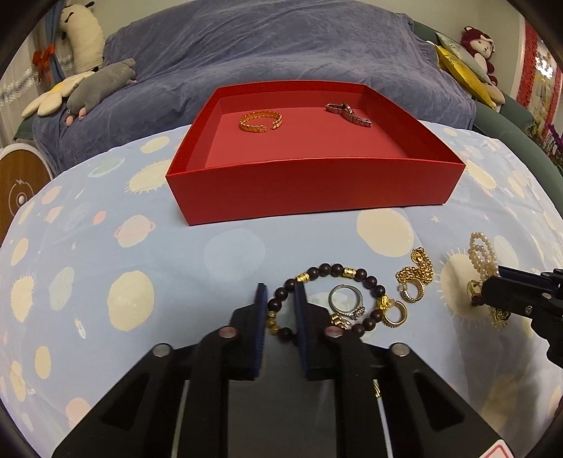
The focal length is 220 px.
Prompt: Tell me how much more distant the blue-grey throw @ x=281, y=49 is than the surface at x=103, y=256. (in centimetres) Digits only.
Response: 60.8

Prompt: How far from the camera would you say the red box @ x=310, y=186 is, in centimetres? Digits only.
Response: 14.5

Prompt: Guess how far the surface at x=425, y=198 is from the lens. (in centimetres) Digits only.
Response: 16.5

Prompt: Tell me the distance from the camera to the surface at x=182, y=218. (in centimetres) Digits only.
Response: 16.6

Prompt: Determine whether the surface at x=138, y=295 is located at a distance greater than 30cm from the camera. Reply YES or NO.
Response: NO

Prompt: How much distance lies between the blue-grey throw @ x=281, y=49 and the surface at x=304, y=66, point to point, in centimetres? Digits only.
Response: 32.0

